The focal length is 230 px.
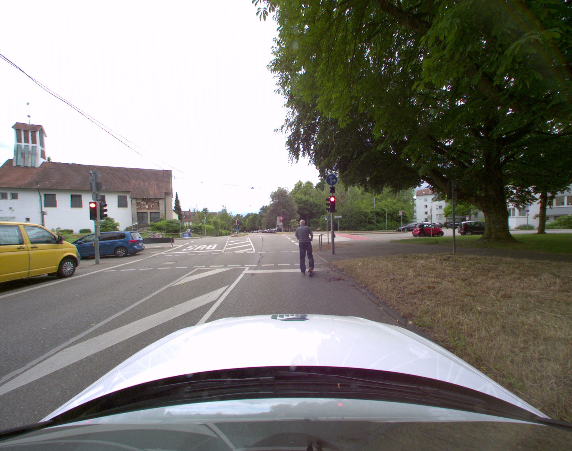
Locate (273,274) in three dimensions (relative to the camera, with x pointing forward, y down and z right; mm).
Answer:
(7587, 1632, -418)

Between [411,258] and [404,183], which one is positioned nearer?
[411,258]

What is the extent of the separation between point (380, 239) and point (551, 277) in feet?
59.9

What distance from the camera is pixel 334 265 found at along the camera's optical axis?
27.5 feet

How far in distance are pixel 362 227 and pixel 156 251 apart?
114 feet

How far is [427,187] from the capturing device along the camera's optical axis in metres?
13.5

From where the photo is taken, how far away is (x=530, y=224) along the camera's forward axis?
32.8 meters

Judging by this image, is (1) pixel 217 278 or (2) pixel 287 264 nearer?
(1) pixel 217 278

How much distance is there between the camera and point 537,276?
4.53 meters

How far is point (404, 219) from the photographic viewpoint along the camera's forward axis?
43490 mm

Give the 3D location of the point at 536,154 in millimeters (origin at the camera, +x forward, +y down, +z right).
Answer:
(10825, -3345, 11906)

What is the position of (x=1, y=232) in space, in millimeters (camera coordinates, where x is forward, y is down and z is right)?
(6193, 197, -7764)

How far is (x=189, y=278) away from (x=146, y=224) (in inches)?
1390

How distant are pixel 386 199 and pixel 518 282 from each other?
2007 inches

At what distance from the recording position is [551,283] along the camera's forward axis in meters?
4.01

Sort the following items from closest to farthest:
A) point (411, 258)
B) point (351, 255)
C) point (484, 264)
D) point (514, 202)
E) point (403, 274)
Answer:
point (403, 274), point (484, 264), point (411, 258), point (351, 255), point (514, 202)

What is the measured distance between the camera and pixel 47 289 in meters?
6.30

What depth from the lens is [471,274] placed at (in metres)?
5.02

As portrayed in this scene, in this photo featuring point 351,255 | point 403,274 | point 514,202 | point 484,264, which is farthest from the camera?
point 514,202

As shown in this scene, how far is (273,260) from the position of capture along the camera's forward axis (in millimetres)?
10722

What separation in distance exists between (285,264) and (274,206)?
4371 centimetres

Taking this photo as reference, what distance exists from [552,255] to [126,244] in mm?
19942

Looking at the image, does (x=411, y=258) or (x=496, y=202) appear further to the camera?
(x=496, y=202)
